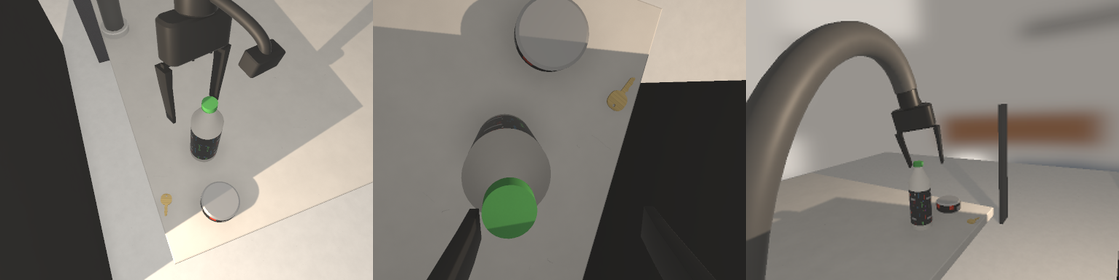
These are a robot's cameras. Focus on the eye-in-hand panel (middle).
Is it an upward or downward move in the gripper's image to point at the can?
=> Camera frame says up.
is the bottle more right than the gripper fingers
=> no
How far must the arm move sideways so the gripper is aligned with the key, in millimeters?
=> Close to 90 millimetres to the right.
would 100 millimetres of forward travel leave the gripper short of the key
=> yes
